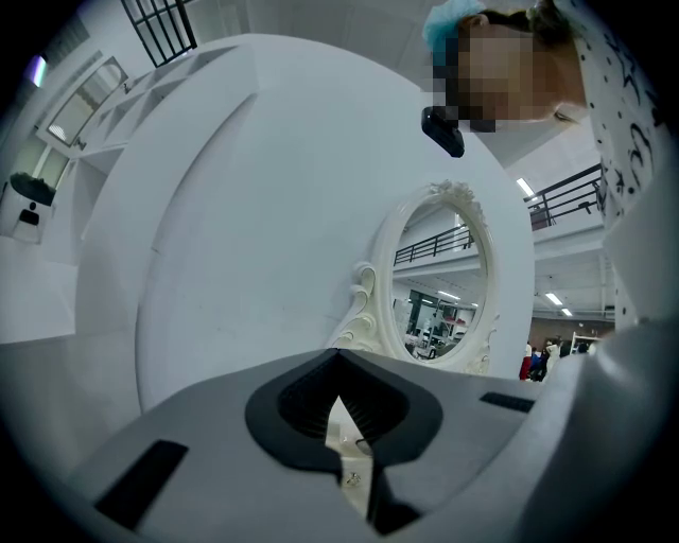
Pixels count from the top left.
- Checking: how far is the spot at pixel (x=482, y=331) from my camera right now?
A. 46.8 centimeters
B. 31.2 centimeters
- A
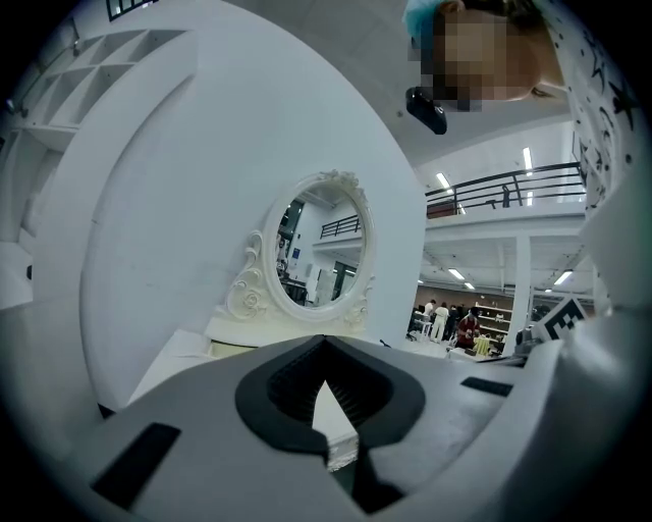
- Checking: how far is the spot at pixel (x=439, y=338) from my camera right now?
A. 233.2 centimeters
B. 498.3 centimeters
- B
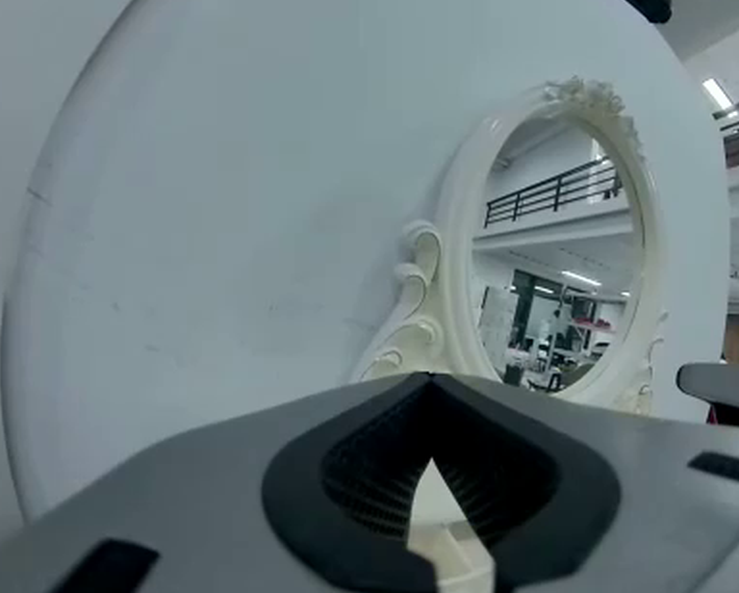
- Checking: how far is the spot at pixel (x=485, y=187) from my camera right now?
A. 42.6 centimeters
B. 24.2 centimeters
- A
